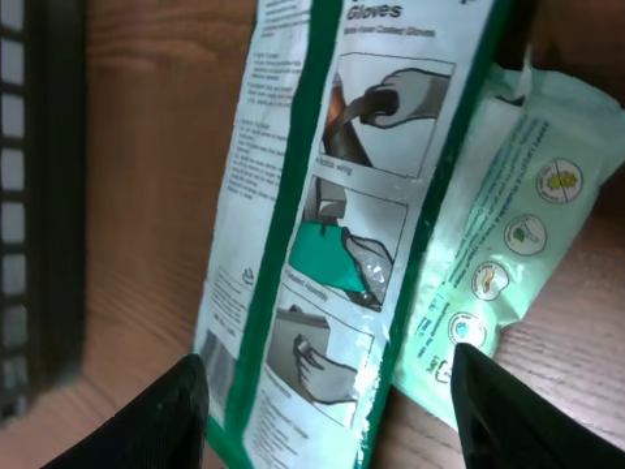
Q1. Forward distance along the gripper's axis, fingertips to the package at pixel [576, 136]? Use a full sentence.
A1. Along where the gripper points, the separation between its tips and the package at pixel [576, 136] is 5.0 cm.

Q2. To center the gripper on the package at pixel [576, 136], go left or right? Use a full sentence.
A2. To reach the package at pixel [576, 136], the hand has to go right.

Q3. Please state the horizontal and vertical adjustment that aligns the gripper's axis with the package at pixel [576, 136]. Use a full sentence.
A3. The in-plane displacement from the gripper axis to the package at pixel [576, 136] amounts to 7.3 cm right and 4.6 cm up.

